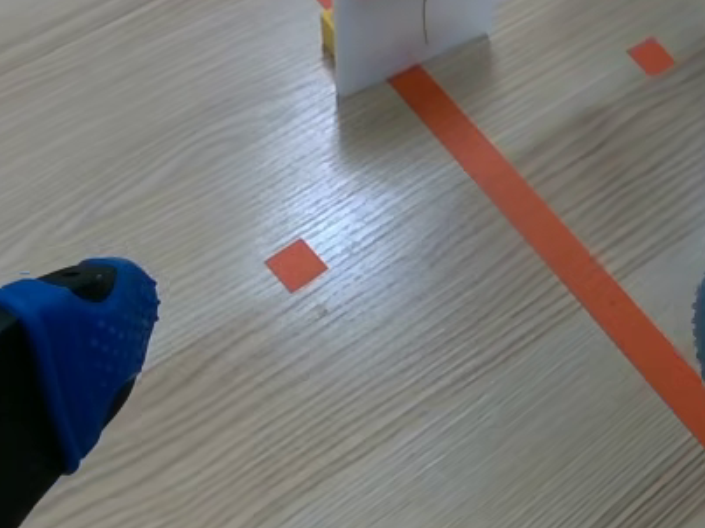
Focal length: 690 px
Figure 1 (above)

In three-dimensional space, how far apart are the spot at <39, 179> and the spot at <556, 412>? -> 25 centimeters
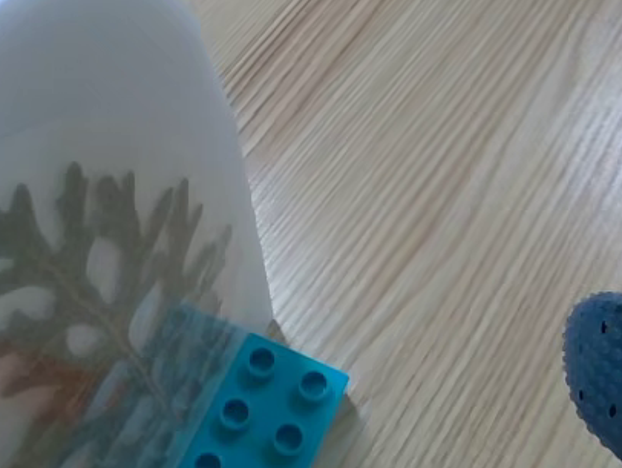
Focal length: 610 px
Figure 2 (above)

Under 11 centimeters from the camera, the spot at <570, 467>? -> no
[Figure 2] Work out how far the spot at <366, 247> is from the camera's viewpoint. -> 21 centimeters
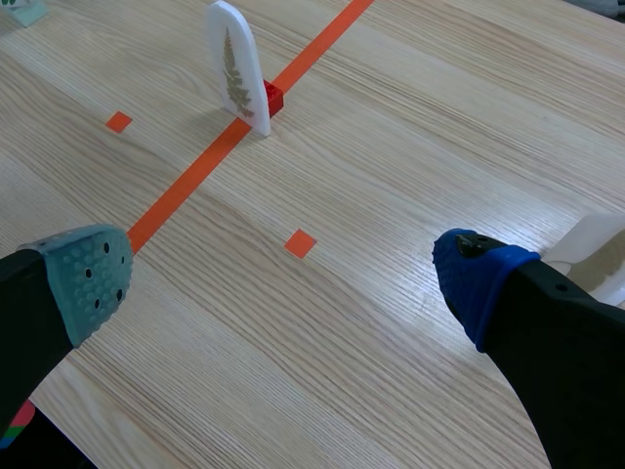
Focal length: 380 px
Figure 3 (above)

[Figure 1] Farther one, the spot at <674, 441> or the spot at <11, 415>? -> the spot at <674, 441>
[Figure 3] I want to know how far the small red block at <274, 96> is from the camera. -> 35 centimeters
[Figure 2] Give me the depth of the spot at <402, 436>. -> 18 centimeters
